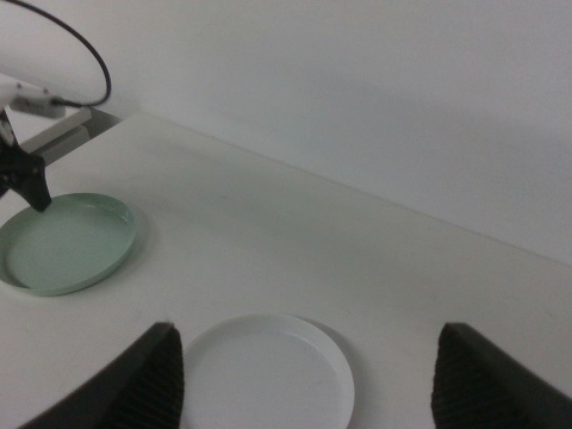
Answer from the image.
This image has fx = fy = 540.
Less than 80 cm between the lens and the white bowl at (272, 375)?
yes
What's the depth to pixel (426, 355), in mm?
about 571 mm
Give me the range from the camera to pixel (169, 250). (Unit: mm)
about 701 mm
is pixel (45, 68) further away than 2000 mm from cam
no
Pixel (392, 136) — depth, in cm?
about 70 cm
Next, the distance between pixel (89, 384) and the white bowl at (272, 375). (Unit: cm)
about 49 cm
